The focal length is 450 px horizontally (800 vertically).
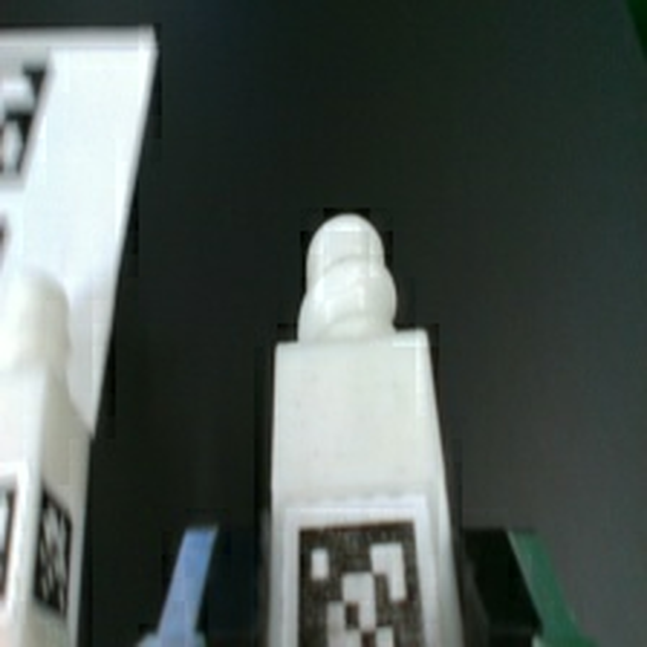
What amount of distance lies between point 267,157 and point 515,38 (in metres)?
0.13

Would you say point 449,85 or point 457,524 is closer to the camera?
point 457,524

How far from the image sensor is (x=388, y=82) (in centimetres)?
21.6

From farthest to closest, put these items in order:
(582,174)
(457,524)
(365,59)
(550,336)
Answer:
1. (365,59)
2. (582,174)
3. (550,336)
4. (457,524)

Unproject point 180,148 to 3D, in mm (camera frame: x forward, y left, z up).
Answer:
(203, 65, 42)

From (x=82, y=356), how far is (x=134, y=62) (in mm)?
90

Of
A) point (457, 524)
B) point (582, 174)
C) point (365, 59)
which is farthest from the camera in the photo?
point (365, 59)

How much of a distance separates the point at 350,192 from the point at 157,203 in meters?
0.08

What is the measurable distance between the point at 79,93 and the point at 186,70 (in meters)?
0.05

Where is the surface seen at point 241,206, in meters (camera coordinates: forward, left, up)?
(0.193, 0.037, 0.027)

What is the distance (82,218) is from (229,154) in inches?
2.43

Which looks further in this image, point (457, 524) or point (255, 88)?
point (255, 88)

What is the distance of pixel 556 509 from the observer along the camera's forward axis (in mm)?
156

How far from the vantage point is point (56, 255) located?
18.3cm

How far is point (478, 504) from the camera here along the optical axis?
15.6 cm

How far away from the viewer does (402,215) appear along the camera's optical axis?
192 mm

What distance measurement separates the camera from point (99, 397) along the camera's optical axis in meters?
0.17

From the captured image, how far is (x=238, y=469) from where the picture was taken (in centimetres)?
15.9

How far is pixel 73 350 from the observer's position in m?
0.17

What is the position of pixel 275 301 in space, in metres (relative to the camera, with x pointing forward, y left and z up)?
(0.179, 0.021, 0.004)

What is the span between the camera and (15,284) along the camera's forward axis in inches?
6.08

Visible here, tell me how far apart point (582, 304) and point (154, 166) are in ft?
0.59
